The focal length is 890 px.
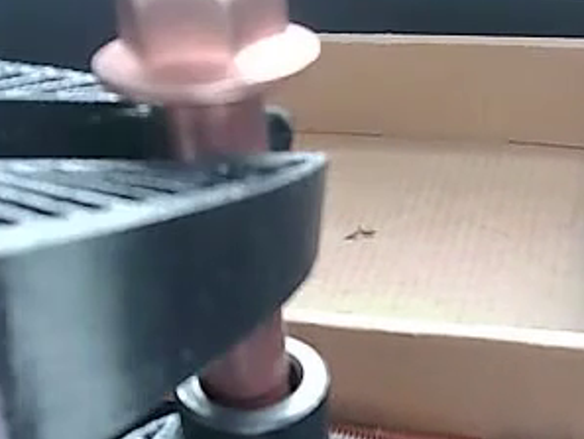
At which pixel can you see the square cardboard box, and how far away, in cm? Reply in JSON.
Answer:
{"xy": [486, 375], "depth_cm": 21.1}

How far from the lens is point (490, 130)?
0.340 m

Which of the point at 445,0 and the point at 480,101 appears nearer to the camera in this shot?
the point at 480,101

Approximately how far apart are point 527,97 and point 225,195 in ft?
0.869

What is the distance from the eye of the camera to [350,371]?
225 millimetres

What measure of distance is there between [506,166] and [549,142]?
0.019m

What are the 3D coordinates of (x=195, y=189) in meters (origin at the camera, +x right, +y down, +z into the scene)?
(-0.009, -0.003, 0.081)

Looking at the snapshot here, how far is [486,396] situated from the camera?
215 millimetres

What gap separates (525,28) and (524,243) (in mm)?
157

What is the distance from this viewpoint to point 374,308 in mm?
281

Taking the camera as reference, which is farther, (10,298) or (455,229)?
(455,229)

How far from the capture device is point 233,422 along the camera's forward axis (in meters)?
0.108

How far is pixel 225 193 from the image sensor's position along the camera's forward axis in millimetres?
81

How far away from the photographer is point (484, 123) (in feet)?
1.109

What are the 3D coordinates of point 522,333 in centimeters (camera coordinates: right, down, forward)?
(5.3, 2.6, 20.3)

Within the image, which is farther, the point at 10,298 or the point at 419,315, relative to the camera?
the point at 419,315

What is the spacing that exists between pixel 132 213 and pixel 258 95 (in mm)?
24

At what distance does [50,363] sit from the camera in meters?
0.063
